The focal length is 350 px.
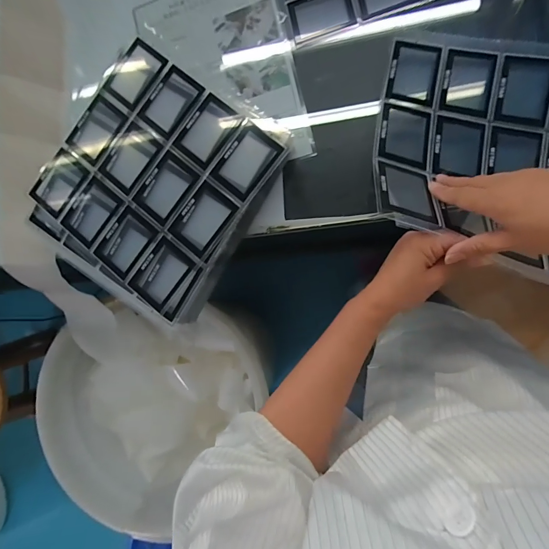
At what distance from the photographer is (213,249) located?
46.0 centimetres

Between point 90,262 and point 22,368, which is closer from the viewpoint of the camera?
point 90,262

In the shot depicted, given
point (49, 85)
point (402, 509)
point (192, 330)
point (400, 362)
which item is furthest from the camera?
point (192, 330)

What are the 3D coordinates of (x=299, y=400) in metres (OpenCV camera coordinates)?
(0.024, 0.123, 0.342)

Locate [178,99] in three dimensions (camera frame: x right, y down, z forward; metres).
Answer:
(-0.128, -0.233, 0.468)

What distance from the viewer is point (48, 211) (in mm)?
500

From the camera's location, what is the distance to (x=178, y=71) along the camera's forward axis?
0.470 m

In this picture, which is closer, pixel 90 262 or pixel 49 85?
pixel 90 262

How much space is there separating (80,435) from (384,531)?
0.893 meters

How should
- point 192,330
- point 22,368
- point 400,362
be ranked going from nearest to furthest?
point 400,362
point 192,330
point 22,368

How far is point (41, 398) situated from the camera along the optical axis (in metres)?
0.821

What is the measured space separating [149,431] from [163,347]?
0.245 m

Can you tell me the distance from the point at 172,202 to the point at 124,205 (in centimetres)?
7.0

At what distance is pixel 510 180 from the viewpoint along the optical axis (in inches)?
12.23

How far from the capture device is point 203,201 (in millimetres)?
463

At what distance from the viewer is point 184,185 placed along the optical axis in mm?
467

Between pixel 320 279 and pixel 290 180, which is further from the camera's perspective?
pixel 320 279

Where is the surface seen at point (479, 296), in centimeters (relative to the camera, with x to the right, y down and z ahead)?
(46.6, 5.1, 80.0)

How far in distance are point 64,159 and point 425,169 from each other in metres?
0.480

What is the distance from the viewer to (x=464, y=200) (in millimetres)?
334

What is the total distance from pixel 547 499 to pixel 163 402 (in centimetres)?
89.4

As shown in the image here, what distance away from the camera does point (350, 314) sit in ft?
1.226

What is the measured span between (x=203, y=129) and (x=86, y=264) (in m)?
0.247
